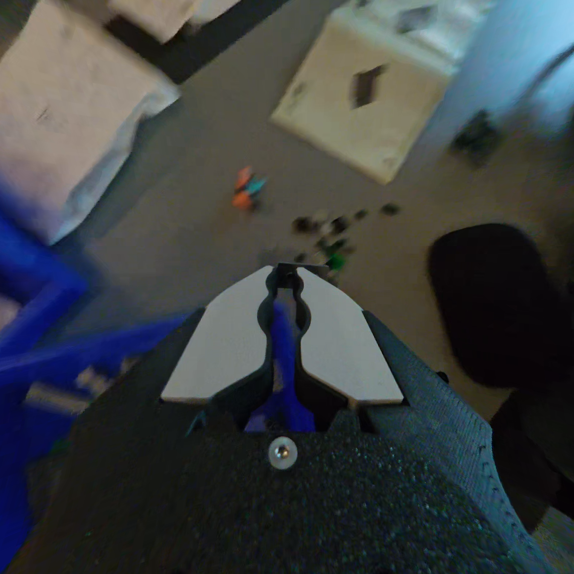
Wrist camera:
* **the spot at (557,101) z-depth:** 33.7 centimeters
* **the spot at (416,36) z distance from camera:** 33.8 centimeters
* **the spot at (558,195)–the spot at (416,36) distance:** 29.0 centimeters
